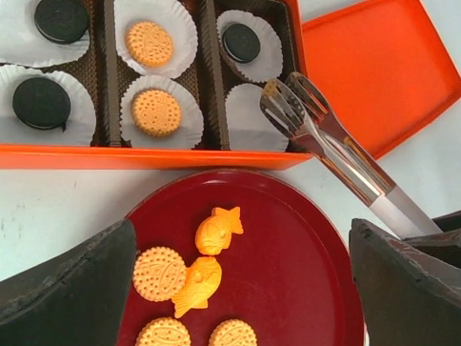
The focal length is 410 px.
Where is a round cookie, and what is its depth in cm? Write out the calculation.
Position in the image: (158, 276)
Opposite edges: (159, 247), (159, 301)
Apparent size = 301 - 247 = 54 px
Physical size ≈ 4.8 cm
Distance from the camera = focal length * physical size / apparent size = 410 * 4.8 / 54 = 36.4 cm
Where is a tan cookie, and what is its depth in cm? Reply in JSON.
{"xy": [164, 338], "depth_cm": 36.0}
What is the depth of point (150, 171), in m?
0.40
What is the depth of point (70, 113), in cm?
36.5
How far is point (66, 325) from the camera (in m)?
0.09
